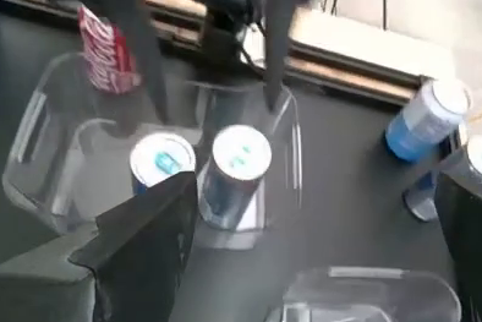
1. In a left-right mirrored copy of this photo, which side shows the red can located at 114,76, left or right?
Right
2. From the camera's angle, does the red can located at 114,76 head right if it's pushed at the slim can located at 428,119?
Yes
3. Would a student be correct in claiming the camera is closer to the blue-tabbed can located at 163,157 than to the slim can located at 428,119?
Yes
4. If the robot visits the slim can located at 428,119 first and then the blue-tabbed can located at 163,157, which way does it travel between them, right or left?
Left
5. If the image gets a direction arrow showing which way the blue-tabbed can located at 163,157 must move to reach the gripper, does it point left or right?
Right
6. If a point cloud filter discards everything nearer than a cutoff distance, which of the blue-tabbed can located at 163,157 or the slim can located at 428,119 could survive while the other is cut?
The slim can
